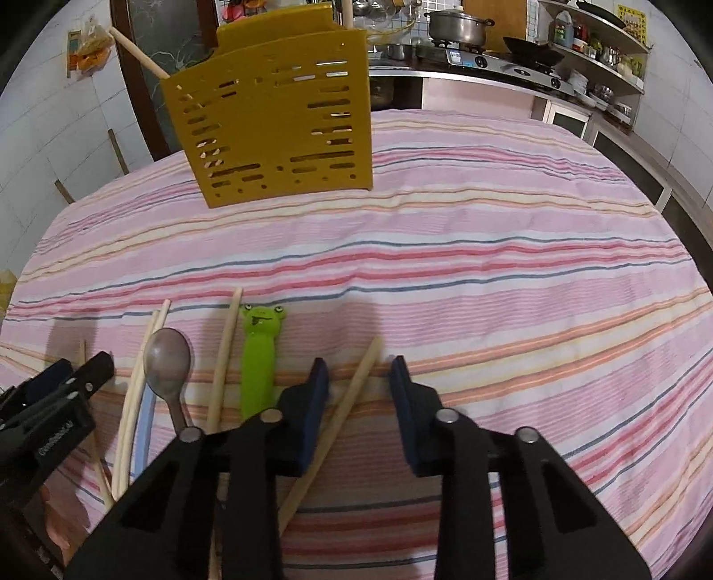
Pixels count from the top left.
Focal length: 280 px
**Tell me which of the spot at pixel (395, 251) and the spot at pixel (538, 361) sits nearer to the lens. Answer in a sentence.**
Between the spot at pixel (395, 251) and the spot at pixel (538, 361), the lens is nearest to the spot at pixel (538, 361).

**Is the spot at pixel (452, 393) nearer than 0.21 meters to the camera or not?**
Yep.

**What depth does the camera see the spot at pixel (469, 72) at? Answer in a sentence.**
The estimated depth of the spot at pixel (469, 72) from the camera is 0.705 meters.

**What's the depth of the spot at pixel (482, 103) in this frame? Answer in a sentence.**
The camera is separated from the spot at pixel (482, 103) by 0.805 meters.

